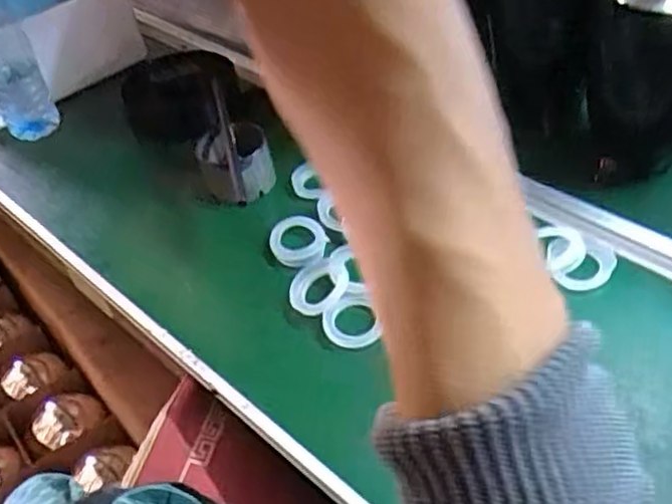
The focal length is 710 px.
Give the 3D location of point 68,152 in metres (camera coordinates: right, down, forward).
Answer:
(-0.335, -0.125, 0.888)

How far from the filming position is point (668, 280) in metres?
0.617

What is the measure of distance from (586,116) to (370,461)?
42.9 centimetres

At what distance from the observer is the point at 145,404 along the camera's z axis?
843 mm

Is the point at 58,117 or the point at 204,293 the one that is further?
the point at 58,117

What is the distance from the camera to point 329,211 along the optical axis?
70.4 cm

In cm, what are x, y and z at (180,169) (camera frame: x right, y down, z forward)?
(-17.8, -9.5, 81.0)

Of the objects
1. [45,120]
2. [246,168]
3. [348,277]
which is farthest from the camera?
[45,120]

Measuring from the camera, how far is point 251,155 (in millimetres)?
710

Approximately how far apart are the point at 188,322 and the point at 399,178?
0.533 meters

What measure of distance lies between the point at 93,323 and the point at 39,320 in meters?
0.145

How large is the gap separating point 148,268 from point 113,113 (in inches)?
10.12

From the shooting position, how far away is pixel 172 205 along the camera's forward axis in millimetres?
788

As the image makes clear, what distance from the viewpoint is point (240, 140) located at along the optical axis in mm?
737

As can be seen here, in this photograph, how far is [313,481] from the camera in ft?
1.730

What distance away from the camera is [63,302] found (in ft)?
3.159

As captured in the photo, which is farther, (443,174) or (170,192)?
(170,192)

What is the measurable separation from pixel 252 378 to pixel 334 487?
117 mm

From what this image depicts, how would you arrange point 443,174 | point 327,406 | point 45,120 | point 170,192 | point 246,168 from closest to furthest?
point 443,174 → point 327,406 → point 246,168 → point 170,192 → point 45,120

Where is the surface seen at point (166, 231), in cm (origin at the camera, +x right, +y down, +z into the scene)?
(-18.5, -2.2, 77.0)

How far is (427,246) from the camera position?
0.490 ft

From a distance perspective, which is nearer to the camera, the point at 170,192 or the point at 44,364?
the point at 170,192

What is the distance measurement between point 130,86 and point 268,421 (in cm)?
52.2
